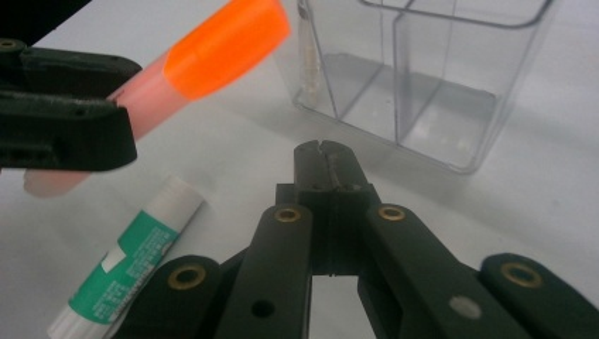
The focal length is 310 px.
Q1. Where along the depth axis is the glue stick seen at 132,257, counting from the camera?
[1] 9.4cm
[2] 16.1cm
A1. [2] 16.1cm

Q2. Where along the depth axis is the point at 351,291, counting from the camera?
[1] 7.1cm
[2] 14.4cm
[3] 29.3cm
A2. [2] 14.4cm

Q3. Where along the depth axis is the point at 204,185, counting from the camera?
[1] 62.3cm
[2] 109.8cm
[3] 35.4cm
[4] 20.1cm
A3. [4] 20.1cm

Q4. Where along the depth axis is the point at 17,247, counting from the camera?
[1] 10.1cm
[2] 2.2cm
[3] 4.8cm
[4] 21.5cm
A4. [4] 21.5cm

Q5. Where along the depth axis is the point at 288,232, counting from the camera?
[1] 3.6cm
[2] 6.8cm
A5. [2] 6.8cm

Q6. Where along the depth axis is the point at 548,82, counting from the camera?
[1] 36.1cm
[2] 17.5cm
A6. [2] 17.5cm

